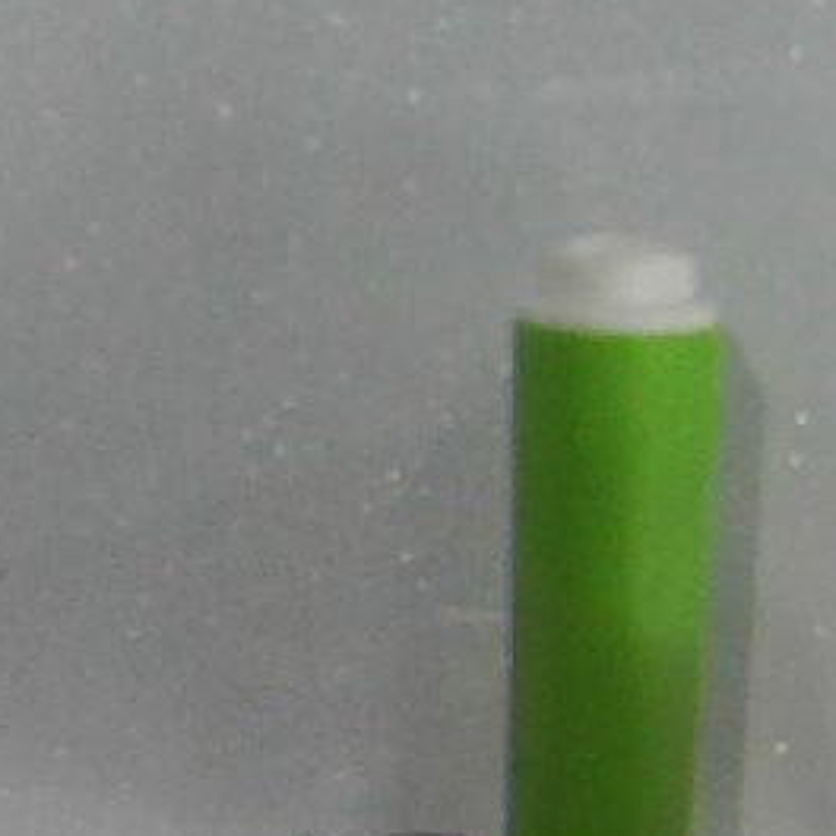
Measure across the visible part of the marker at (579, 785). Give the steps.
Real span ~ 1.5 cm
Endpoints: (511, 784), (691, 787)
Apparent span = sqrt((691 - 511)**2 + (787 - 784)**2) = 180 px
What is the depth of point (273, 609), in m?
0.14
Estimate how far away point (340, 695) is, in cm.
13.8
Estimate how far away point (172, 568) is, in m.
0.14
